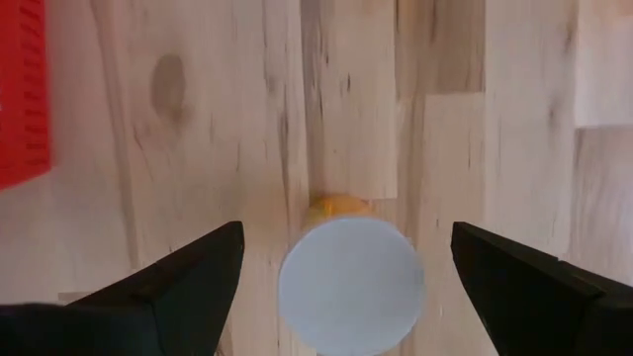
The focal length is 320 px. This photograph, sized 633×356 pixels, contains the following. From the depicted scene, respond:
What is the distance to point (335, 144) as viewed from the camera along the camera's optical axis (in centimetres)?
15.6

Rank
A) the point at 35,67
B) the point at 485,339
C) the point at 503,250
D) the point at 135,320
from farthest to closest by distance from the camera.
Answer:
1. the point at 485,339
2. the point at 35,67
3. the point at 503,250
4. the point at 135,320

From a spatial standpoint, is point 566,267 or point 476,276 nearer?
point 566,267

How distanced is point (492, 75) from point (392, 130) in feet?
0.179

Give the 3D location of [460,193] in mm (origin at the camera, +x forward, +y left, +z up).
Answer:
(159, -69, -7)

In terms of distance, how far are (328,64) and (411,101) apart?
0.044 m

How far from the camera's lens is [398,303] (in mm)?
95

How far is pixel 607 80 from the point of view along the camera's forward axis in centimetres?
15.4

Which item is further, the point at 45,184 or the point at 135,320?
the point at 45,184

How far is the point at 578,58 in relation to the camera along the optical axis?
153mm

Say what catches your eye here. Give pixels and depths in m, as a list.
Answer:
- pill bottle (351, 283): 0.093 m

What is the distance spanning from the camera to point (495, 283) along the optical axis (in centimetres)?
8.4

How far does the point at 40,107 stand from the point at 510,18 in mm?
224

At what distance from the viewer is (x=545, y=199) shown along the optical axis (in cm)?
16.0

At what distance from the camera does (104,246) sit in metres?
0.160

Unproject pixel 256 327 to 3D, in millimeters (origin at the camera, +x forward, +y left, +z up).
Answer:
(166, 34, -77)

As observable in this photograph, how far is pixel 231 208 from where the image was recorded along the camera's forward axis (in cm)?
15.9

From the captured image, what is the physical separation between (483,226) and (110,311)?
16.0 centimetres
